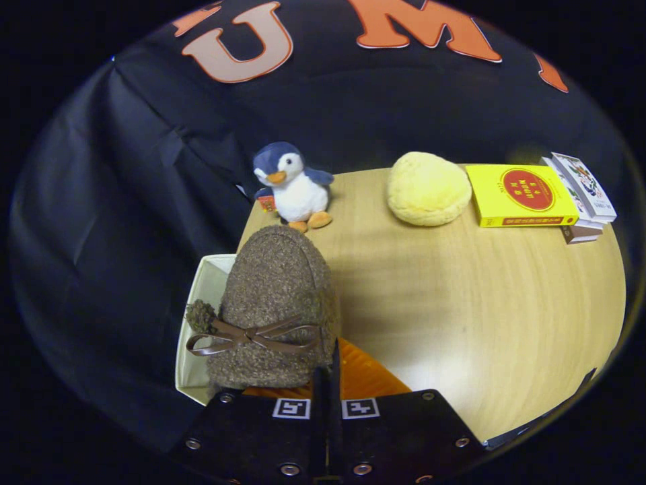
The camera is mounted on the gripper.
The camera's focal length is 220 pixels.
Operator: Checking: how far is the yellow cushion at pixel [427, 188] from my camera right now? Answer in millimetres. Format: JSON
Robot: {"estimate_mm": 341}
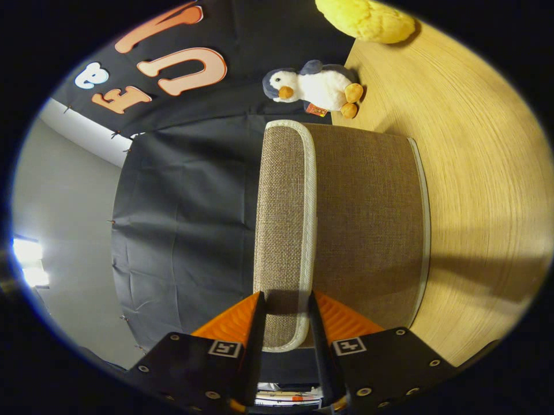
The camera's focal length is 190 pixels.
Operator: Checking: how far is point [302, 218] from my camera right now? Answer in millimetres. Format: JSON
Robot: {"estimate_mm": 134}
